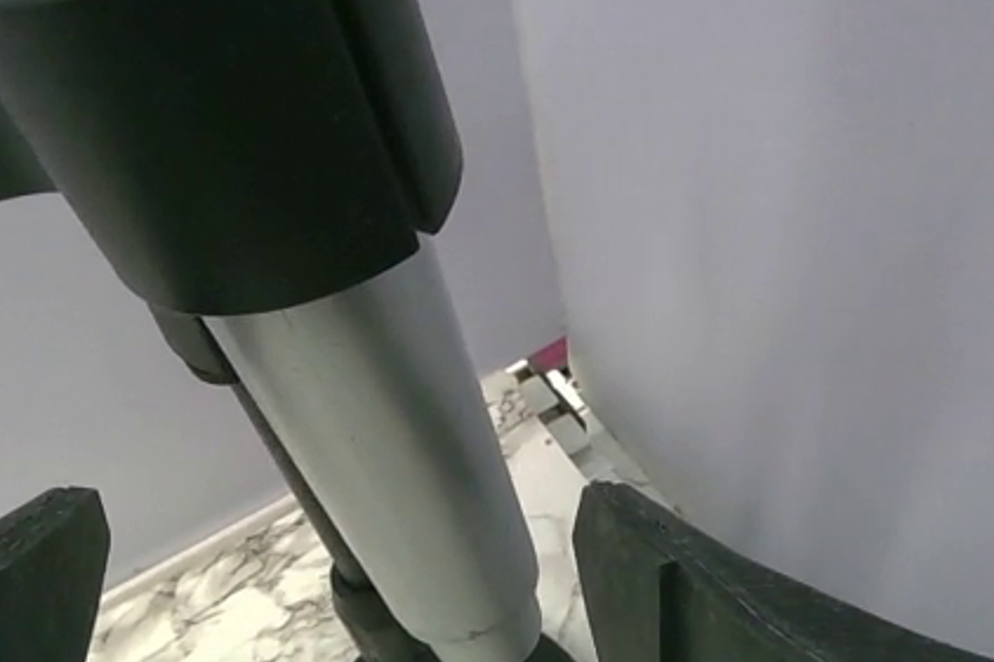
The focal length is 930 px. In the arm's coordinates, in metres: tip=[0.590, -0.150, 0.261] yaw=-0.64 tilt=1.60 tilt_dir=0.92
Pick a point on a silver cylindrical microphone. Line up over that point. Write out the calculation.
Silver cylindrical microphone: at (352, 408)
Spot straight below the gripper: (338, 511)
Gap right in the image ≈ 0.009 m
Gap up in the image ≈ -0.001 m
Image right, in the arm's axes = (cos(yaw), sin(yaw)) = (cos(-0.64), sin(-0.64)) = (0.802, -0.597)
Image up, in the arm's axes = (-sin(yaw), cos(yaw)) = (0.597, 0.802)
Move = gap right · image right + gap up · image up = 0.009 · (0.802, -0.597) + (-0.001) · (0.597, 0.802) = (0.007, -0.006) m
New position = tip + move = (0.590, -0.150) + (0.007, -0.006) = (0.597, -0.156) m
Distance to move = √(0.007² + (-0.006)²) = 0.009 m
Lined up to begin with (within 0.02 m)? 0.009 < 0.02, so yes
